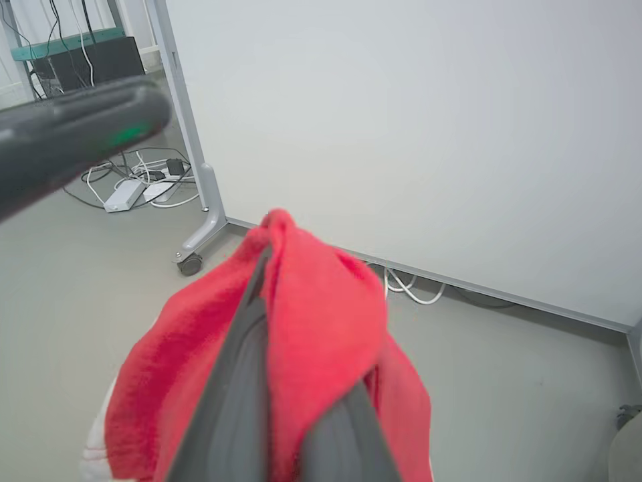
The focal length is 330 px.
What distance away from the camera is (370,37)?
1.674 ft

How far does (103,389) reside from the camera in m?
0.60

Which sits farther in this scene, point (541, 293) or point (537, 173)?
point (541, 293)

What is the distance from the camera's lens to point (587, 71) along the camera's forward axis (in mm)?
435

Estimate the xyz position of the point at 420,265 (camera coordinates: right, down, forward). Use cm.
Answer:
(21.4, 5.3, 73.6)

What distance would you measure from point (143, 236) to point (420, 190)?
2.748 feet

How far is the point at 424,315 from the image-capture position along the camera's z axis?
744 mm

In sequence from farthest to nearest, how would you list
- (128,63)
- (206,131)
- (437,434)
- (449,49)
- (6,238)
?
(128,63), (6,238), (206,131), (437,434), (449,49)

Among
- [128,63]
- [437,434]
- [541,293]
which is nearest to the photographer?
[437,434]

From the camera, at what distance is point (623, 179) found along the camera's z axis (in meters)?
0.49

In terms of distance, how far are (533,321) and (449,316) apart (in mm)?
174

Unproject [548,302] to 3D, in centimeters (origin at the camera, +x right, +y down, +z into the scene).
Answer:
(43.2, 11.7, 65.8)

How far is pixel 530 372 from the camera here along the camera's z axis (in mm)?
639

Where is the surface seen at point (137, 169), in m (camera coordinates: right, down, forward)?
(-0.791, -0.310, 1.326)

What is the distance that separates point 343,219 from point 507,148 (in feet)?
1.12

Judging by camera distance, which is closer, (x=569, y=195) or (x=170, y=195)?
(x=569, y=195)

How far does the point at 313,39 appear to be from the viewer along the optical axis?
54.6cm

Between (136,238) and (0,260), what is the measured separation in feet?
1.47

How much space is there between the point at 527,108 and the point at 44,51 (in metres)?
1.71

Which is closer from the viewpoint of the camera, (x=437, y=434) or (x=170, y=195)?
(x=437, y=434)

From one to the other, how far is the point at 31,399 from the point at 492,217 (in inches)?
37.65

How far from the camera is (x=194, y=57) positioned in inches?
25.92

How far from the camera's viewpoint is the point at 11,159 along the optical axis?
76 millimetres
